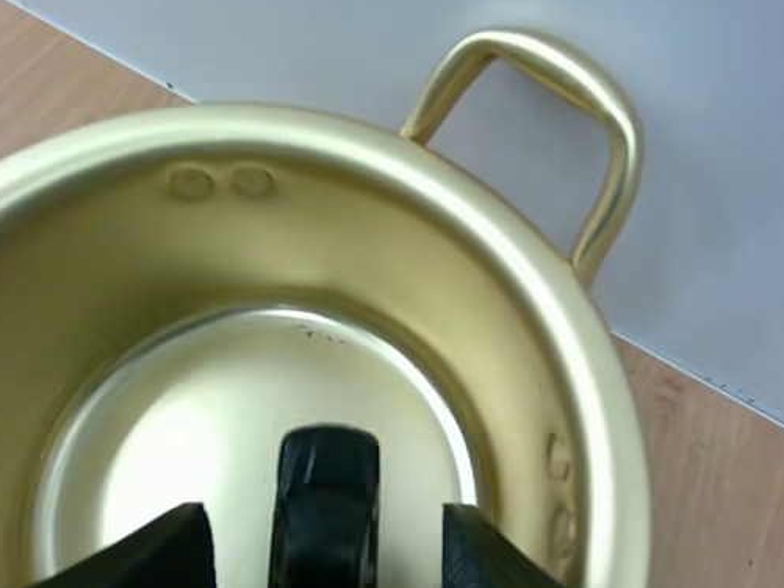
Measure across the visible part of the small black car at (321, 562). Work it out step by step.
Actual size ≈ 2.4 cm
Endpoints: (271, 560), (376, 566)
Size in pixels = √((376 − 271)² + (566 − 560)²) = 105 px
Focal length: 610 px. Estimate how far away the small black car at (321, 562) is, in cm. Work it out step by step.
Distance from the camera = focal length × actual size / size in pixels = 610 × 2.4 / 105 = 13.9 cm
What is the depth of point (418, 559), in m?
0.169
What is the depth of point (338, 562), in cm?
13.8
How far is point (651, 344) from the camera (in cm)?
19.8
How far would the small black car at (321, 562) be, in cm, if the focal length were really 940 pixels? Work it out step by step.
Distance from the camera = focal length × actual size / size in pixels = 940 × 2.4 / 105 = 21.5 cm
